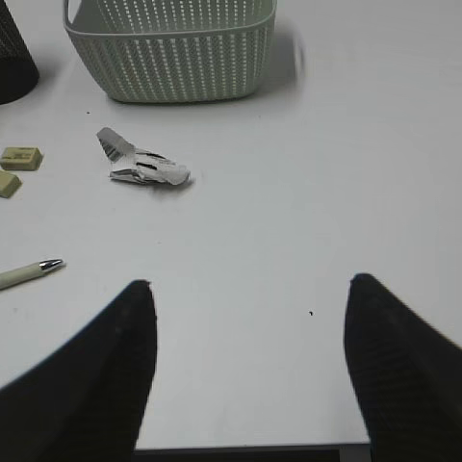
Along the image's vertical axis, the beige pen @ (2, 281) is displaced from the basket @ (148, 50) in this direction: down.
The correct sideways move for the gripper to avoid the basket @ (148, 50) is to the right.
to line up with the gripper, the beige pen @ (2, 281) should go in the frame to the right.
